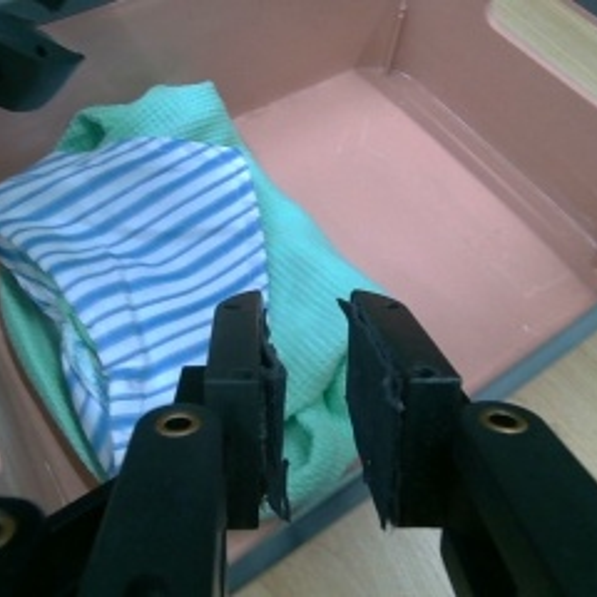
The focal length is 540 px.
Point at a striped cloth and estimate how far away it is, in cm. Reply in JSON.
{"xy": [120, 230], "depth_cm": 20.8}
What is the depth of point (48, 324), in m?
0.21
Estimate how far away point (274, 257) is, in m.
0.21
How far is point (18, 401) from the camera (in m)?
0.20
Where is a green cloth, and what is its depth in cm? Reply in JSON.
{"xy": [314, 279], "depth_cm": 19.9}
